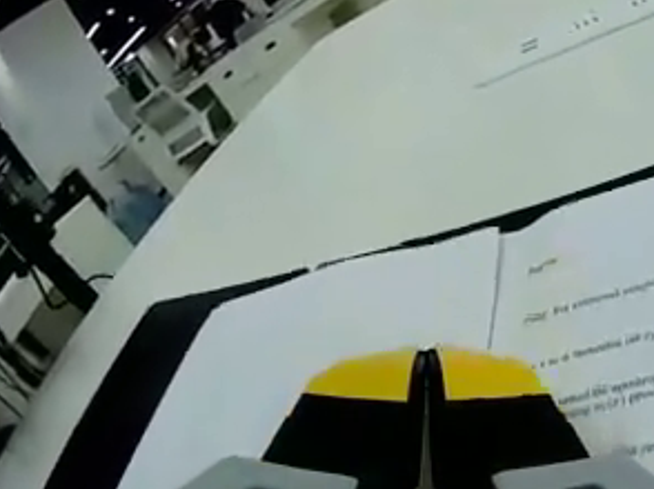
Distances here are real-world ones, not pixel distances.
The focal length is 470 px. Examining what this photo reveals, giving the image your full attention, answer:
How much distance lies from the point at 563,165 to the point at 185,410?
0.206 m

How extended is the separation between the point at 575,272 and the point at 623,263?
0.58 inches

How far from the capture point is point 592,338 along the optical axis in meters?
0.103

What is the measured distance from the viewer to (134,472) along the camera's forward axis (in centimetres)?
20.4

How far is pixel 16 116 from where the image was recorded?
3716 mm

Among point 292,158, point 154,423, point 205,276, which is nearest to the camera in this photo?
point 154,423

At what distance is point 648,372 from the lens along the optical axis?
0.282 ft

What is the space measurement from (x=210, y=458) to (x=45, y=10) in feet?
17.064

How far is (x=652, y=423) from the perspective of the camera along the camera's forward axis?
0.077m

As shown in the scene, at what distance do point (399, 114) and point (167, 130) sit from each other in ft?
10.135

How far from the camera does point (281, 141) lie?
0.478 m

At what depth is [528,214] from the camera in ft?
0.539

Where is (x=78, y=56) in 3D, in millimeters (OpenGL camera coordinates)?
(-2631, 1726, -4067)

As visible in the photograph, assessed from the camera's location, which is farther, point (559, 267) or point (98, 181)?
point (98, 181)

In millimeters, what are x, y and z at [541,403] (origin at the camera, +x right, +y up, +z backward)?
(41, -34, -83)

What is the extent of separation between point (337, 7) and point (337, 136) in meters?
2.695

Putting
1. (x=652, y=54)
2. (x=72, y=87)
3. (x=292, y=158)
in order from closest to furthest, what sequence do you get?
1. (x=652, y=54)
2. (x=292, y=158)
3. (x=72, y=87)

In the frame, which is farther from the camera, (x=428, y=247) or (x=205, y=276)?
(x=205, y=276)

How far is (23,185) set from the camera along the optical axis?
451.4 centimetres

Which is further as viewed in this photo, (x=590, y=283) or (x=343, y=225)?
(x=343, y=225)

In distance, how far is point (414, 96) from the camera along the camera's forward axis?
0.333 meters

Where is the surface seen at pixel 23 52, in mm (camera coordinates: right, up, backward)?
(-3056, 1610, -3601)
